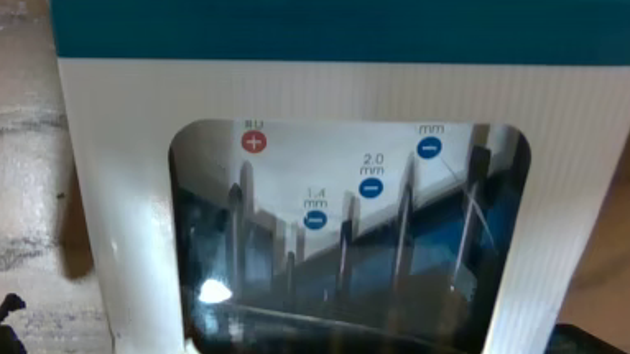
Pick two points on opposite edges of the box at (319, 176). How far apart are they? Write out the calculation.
True size ~ 7.4 cm
Edges: (79, 176), (611, 176)
Size in pixels = 611 - 79 = 532 px
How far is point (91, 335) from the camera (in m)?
0.117
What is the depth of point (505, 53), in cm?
6.5
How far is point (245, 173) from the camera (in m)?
0.090
